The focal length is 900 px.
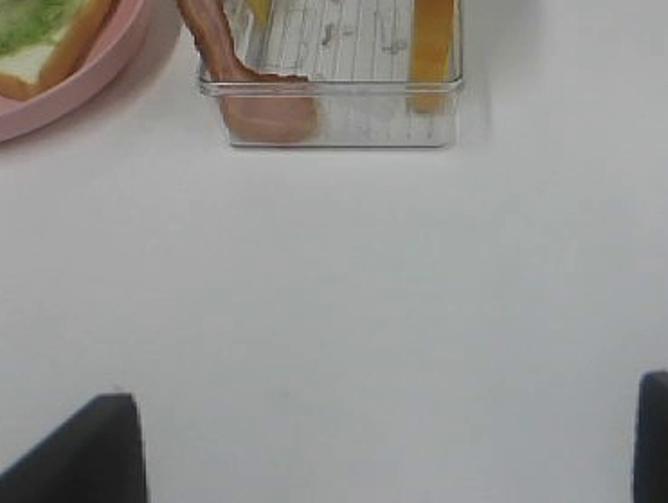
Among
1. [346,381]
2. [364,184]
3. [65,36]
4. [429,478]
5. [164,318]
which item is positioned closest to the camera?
[429,478]

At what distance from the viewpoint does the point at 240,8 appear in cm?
50.3

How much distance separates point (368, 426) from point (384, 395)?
0.050ft

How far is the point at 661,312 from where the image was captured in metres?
0.39

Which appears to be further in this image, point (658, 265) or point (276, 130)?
point (276, 130)

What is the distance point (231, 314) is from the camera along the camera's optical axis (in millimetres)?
412

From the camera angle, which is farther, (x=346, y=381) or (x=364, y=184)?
(x=364, y=184)

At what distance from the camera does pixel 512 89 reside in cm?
48.6

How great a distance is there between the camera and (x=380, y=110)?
1.462 feet

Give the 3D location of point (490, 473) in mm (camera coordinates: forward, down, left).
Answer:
(357, 87, -62)

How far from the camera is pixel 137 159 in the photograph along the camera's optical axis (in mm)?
475

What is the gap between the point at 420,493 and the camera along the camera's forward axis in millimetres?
354

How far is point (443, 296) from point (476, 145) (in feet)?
0.32

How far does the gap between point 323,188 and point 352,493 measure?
159mm

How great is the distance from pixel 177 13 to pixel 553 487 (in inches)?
13.95

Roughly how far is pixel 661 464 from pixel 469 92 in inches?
15.57

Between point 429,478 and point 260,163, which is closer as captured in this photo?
point 429,478

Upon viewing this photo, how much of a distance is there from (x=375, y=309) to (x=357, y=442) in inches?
2.53

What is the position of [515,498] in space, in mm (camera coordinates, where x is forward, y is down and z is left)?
(350, 95, -70)

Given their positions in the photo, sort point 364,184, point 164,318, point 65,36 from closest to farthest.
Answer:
point 164,318 → point 364,184 → point 65,36

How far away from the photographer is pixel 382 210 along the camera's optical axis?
442 mm

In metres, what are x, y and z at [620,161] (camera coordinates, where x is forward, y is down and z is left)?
(0.449, -0.046, -0.145)

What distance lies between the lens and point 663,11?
51.6cm
